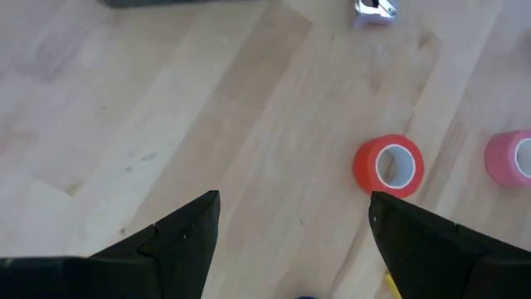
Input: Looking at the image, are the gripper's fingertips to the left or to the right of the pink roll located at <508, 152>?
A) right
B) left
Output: B
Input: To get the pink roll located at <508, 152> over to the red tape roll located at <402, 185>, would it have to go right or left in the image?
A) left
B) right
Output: A
